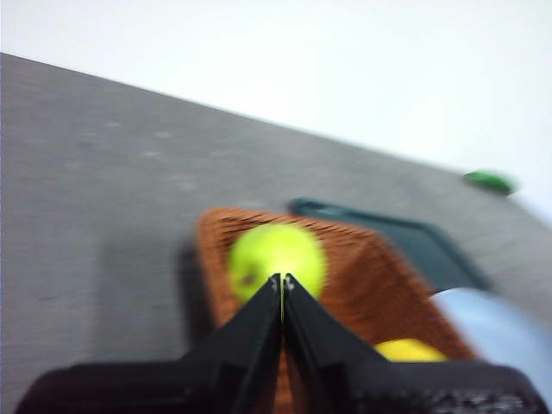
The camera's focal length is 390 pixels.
Distance between end-effector fingertips and the lemon near (410,350)?
1: 16.6 centimetres
2: 7.6 centimetres
Answer:
1
Distance between end-effector fingertips and the basket near (362,285)?
1: 59.1 centimetres
2: 39.0 centimetres
3: 89.8 centimetres
4: 25.7 centimetres
Answer:
4
